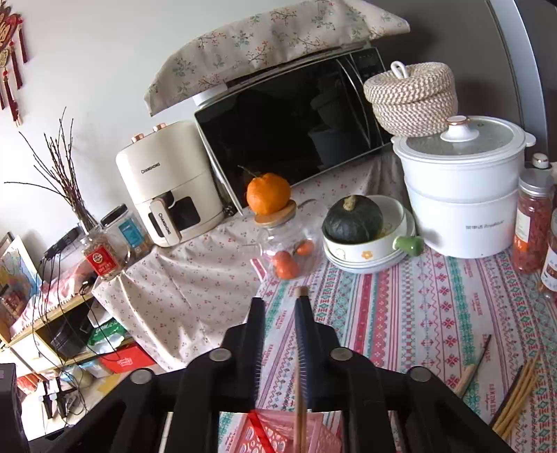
What distance is point 415,337 from the camera at? ~283mm.
In this picture, how far from the camera is point 139,71? ~651mm.
Give the depth of point 365,337 relative to the camera. ~322mm.
Who is nearer to the camera, point 452,326 or point 277,140? Point 452,326.
Checking: how far is point 257,104 from my camera right now? ~488mm.
Depth to point 370,342, please. ~311mm.
